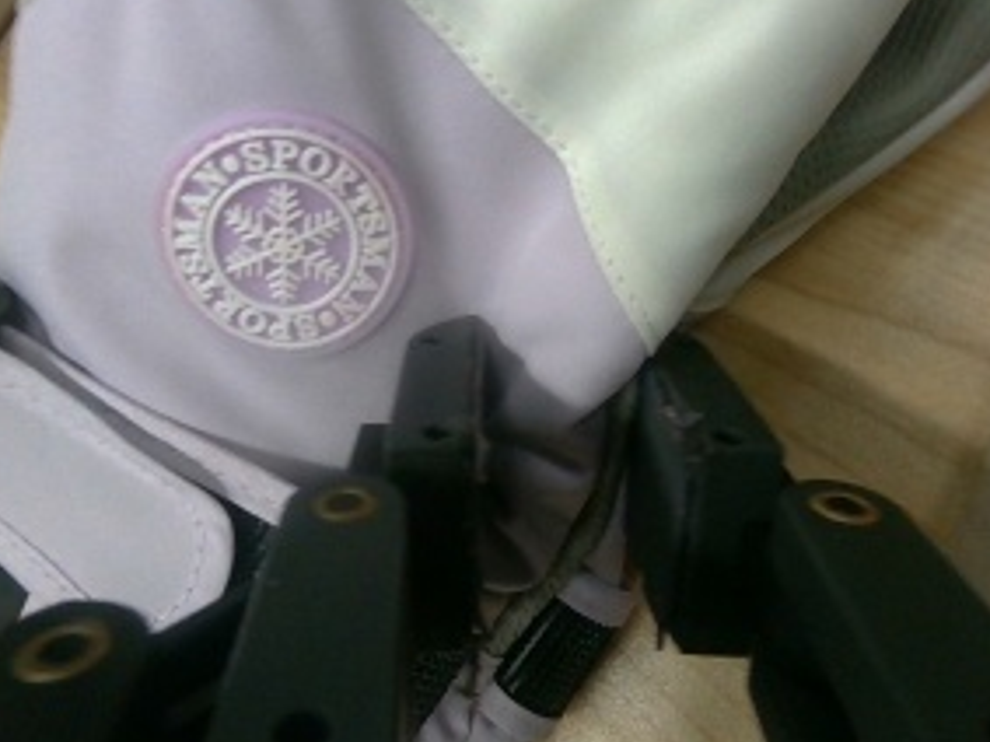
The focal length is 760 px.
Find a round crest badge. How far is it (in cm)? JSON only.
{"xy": [281, 222], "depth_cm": 9.3}
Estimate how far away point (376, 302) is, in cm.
9.5
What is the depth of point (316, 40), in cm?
8.8
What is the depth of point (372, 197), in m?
0.09
